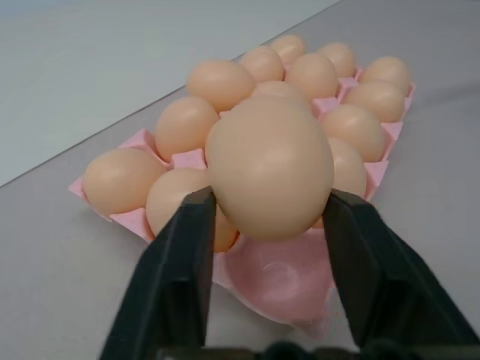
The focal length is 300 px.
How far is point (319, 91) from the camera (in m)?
0.201
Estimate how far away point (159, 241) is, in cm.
7.4
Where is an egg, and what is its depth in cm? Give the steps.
Location: (118, 178)
Opposite edges: (99, 212), (138, 149)
Size in the image = √((138 - 99)² + (212 - 149)²) = 74 px
Physical size ≈ 3.6 cm
Depth = focal length · physical size / size in the image = 300 · 3.6 / 74 = 14.6 cm
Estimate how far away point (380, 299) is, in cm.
6.7
